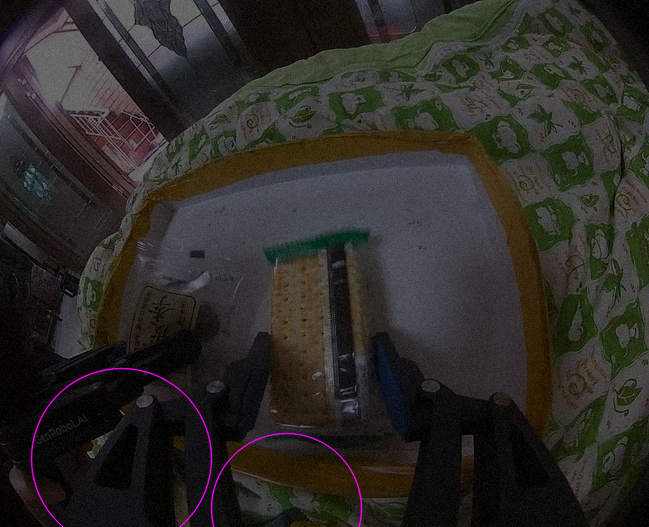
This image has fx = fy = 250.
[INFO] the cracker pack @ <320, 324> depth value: 4.4 in.
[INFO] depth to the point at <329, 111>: 6.7 in.
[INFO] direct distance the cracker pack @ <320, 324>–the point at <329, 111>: 6.5 in.
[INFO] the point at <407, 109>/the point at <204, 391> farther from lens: The point at <407, 109>.
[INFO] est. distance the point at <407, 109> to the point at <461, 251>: 4.5 in.
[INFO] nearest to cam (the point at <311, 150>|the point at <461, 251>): The point at <461, 251>.
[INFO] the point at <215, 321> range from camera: 5.8 in.
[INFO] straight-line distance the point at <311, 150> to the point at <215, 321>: 5.2 in.
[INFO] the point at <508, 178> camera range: 5.3 in.
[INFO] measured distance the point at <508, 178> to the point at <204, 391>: 8.5 in.
